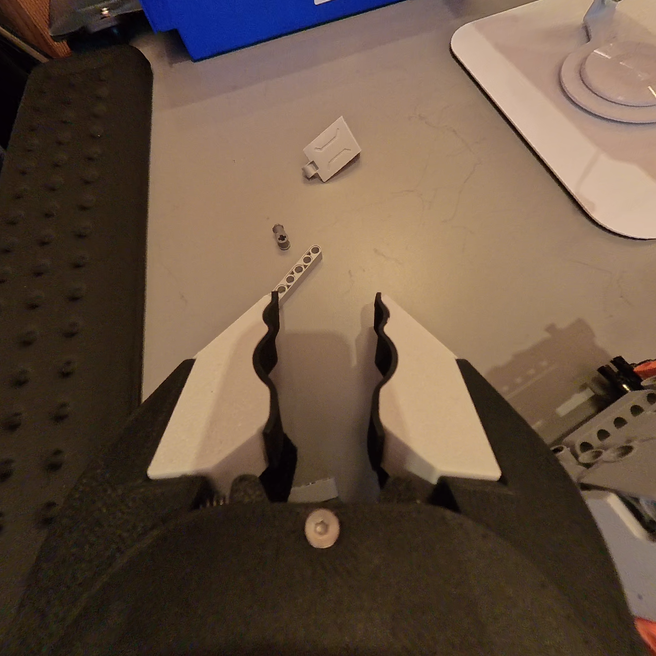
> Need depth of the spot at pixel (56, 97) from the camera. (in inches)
8.8 inches.
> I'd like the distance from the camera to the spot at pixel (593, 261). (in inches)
6.7 inches.
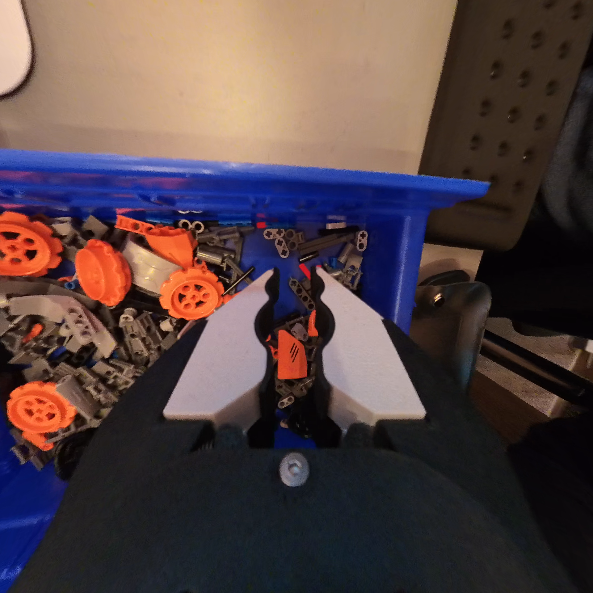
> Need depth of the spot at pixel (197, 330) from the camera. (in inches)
3.5 inches.
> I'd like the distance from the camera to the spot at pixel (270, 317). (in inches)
4.3 inches.
